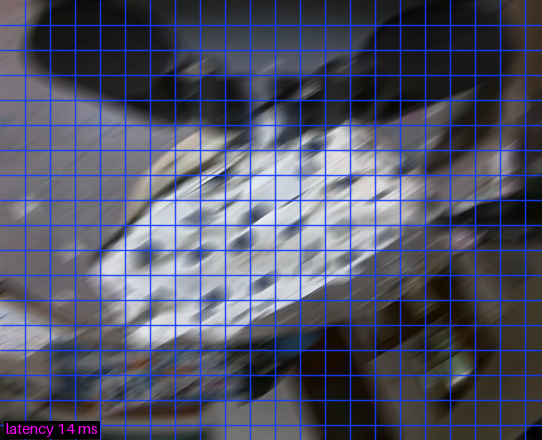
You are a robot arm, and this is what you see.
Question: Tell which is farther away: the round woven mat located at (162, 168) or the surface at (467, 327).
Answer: The surface at (467, 327) sits farther back.

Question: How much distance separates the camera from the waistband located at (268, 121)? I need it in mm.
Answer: 139 mm from the camera.

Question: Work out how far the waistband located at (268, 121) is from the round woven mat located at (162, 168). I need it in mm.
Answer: I get 85 mm.

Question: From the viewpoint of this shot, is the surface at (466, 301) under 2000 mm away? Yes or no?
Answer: No

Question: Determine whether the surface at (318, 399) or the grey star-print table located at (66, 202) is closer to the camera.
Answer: The grey star-print table located at (66, 202) sits closer.

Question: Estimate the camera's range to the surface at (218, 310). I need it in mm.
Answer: It's roughly 281 mm from the lens.

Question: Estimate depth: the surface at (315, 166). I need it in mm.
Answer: Roughly 177 mm.

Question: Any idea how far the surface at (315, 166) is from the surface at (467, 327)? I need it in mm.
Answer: Just about 5018 mm.

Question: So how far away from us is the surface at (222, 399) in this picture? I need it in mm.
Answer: 1466 mm from the camera.

